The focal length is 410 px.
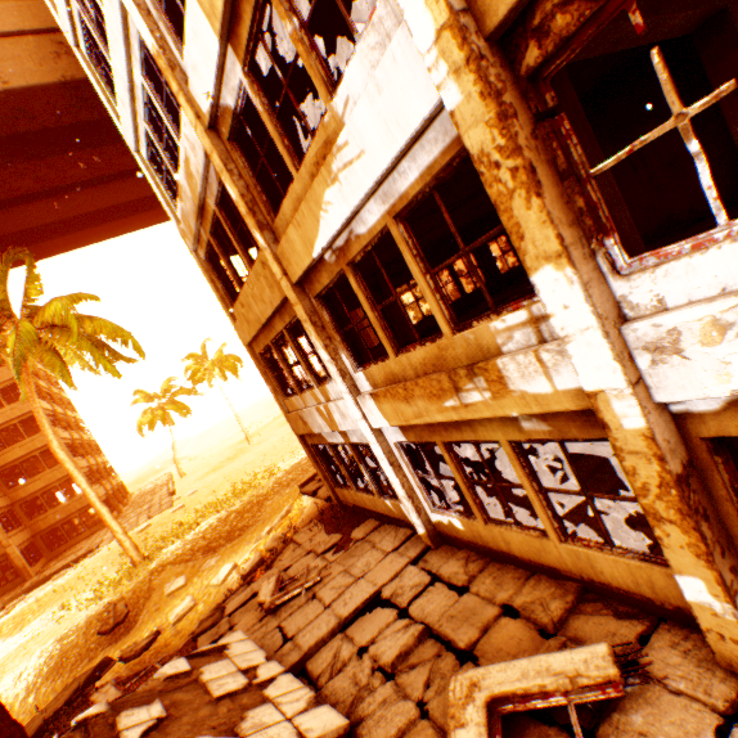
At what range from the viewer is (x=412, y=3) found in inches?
126

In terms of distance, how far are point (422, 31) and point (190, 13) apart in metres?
5.02

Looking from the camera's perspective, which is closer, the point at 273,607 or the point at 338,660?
the point at 338,660

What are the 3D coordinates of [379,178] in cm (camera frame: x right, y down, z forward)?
(12, -206, 457)

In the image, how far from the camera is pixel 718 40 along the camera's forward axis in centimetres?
531

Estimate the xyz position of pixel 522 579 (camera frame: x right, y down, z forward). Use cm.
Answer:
(225, 310, 593)

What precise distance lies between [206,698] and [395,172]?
7164mm

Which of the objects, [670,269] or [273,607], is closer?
[670,269]

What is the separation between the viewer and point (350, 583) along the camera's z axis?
810 centimetres

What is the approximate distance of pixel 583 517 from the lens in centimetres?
616

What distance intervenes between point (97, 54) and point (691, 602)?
16.8 m

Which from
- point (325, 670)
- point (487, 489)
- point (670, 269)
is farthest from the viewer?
point (487, 489)

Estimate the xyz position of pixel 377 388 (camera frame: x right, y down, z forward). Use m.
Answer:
(0.14, 0.36, 7.13)

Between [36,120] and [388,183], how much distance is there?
1688cm

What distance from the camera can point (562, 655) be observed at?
414 centimetres

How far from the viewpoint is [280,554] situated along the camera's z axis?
479 inches

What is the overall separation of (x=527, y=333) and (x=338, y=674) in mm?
5622

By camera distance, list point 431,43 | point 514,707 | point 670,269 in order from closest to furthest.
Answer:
1. point 670,269
2. point 431,43
3. point 514,707

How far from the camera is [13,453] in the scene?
3259 cm

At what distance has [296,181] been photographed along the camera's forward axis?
6.11 meters

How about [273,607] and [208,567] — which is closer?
[273,607]

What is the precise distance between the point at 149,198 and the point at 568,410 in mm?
26489

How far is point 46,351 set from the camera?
18.3 meters
